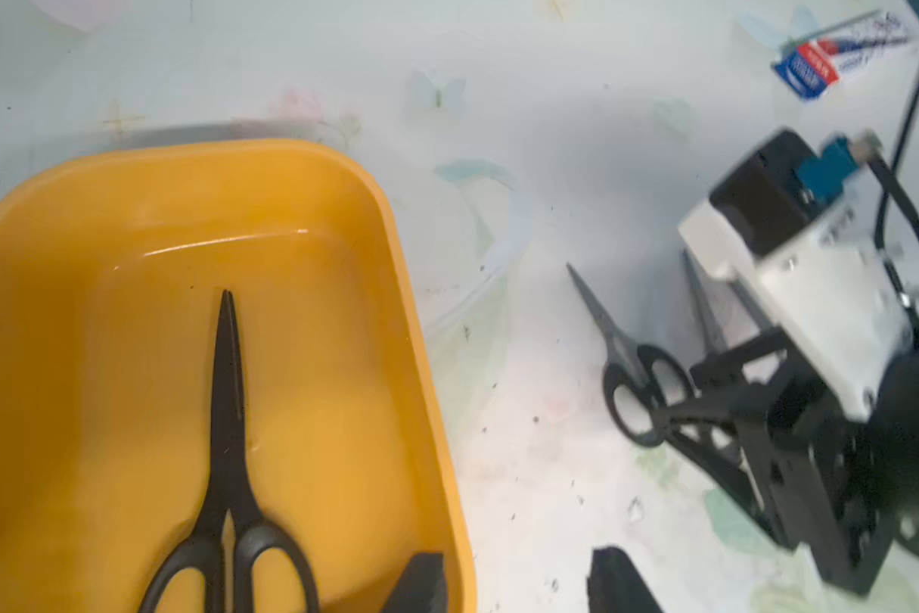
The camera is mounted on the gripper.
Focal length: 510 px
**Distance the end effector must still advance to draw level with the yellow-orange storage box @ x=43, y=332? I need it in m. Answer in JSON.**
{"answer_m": 0.129}

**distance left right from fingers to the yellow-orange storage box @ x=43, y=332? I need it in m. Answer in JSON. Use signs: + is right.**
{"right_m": -0.214}

